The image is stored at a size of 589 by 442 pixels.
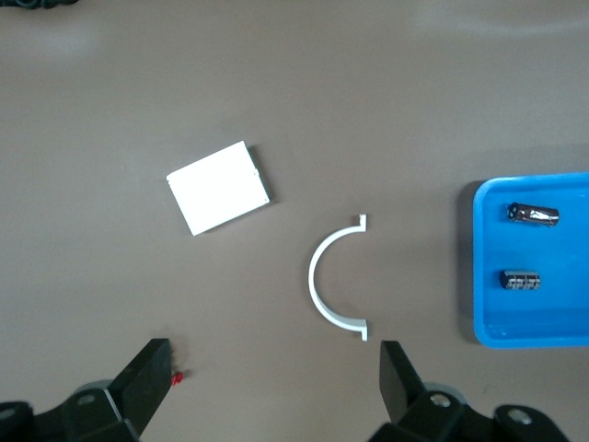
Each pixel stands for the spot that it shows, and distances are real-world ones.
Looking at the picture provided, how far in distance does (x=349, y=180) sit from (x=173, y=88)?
1.025 ft

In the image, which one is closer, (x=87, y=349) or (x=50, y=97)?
(x=50, y=97)

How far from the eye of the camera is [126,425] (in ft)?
0.283

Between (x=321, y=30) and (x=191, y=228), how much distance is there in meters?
0.360

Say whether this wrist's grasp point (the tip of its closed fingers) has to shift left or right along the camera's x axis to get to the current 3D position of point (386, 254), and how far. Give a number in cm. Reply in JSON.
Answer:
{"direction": "right", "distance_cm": 15.2}

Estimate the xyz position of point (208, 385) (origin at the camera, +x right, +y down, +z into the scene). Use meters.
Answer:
(-0.153, 0.276, 0.610)

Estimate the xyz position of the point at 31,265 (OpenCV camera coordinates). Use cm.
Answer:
(-45.1, 6.9, 60.0)

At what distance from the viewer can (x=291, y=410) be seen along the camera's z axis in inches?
23.92

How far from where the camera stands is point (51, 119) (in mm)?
572

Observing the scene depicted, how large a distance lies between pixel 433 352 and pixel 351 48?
0.501 m

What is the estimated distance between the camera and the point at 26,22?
1.829ft

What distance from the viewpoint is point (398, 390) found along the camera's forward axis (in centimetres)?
12.1

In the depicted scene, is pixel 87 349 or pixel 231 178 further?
pixel 87 349

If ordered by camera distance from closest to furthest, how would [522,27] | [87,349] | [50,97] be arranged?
[522,27], [50,97], [87,349]

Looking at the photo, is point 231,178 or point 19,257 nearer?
point 231,178

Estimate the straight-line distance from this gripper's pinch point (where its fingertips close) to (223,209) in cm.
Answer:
39.6

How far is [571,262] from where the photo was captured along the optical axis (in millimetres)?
559

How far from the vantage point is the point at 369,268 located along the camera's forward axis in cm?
57.5

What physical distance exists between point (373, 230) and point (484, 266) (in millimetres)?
186

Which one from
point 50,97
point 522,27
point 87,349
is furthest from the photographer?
point 87,349

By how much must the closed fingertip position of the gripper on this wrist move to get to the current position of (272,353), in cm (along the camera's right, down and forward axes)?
(-3.1, 15.3, 43.4)

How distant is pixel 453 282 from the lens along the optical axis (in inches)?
22.47

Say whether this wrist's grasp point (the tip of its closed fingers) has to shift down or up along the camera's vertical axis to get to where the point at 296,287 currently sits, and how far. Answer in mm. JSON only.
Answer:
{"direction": "down", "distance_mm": 40}

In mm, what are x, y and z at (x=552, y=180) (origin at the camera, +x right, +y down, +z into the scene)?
(374, -66, 518)

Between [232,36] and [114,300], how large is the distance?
1.547ft

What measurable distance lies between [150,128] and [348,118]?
0.314m

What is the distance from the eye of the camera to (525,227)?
1.823 ft
